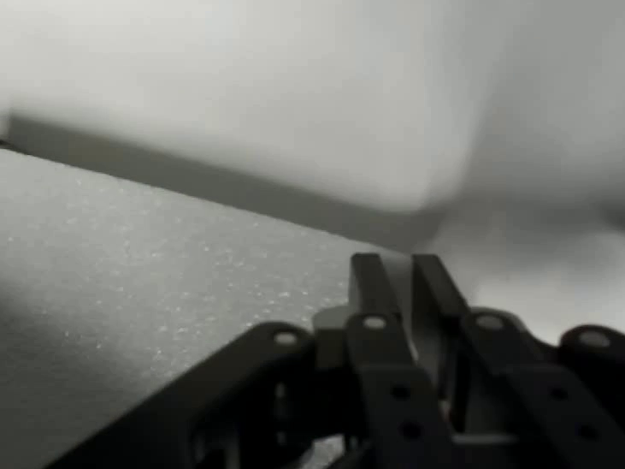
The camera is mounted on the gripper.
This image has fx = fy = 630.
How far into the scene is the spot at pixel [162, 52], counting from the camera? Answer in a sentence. The spot at pixel [162, 52] lies at roughly 24.2 centimetres from the camera.
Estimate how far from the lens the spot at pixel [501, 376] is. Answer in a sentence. Relative to the camera, the spot at pixel [501, 376] sits at a depth of 10.4 centimetres.
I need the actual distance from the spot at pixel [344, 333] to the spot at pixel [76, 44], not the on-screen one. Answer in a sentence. The segment joining the spot at pixel [344, 333] and the spot at pixel [76, 44] has a length of 20.3 centimetres.
